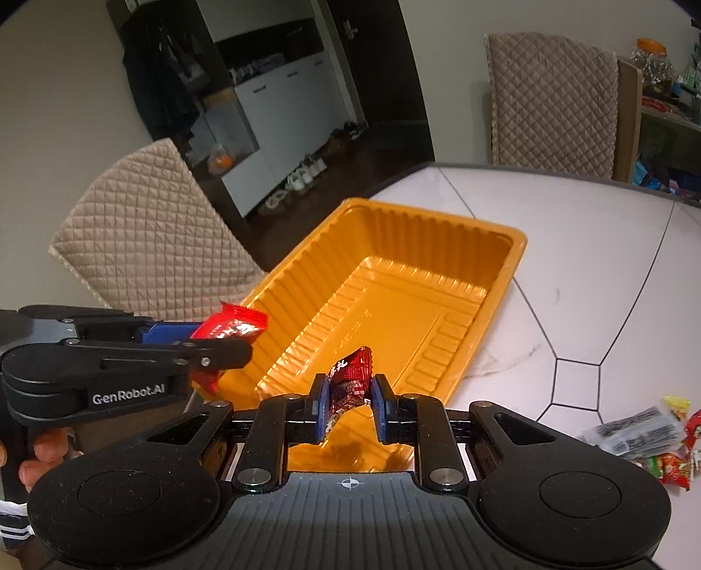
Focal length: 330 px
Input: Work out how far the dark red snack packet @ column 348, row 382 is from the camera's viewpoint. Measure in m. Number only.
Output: 0.130
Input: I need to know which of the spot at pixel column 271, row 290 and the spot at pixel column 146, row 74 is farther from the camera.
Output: spot at pixel column 146, row 74
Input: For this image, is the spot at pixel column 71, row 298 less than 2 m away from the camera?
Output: yes
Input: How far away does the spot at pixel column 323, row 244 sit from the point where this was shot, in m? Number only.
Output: 0.356
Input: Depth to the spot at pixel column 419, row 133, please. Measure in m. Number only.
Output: 2.443
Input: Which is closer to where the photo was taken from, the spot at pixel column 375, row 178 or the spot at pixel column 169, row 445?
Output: spot at pixel column 169, row 445
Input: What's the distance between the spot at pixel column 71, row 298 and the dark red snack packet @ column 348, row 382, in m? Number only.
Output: 1.899
